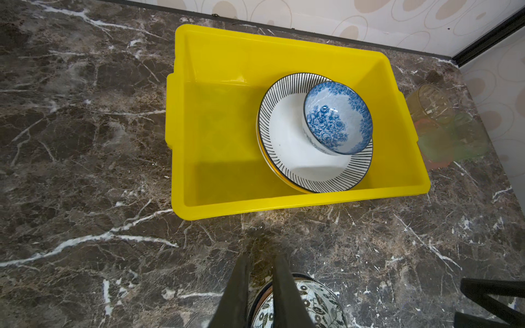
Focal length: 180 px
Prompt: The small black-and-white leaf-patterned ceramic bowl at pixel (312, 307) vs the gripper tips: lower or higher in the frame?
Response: lower

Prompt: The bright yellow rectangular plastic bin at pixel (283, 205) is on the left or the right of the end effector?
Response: right

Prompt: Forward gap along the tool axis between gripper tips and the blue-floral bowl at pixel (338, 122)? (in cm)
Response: 26.7 centimeters

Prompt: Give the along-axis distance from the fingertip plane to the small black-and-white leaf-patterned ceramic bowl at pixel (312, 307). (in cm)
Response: 6.9 centimeters

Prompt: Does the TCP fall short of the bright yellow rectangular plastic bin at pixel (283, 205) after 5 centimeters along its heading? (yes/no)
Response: yes

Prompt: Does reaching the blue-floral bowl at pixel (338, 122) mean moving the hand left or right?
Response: right

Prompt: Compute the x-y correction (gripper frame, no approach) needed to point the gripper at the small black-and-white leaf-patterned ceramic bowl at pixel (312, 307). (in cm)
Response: right: 6.7 centimeters, down: 16.5 centimeters

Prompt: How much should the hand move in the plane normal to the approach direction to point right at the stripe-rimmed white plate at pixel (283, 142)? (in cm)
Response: right: 4.4 centimeters, down: 2.3 centimeters

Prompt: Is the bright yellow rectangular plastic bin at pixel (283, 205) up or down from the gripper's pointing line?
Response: down

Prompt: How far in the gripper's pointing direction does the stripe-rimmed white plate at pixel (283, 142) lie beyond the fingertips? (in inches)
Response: 9.3 inches

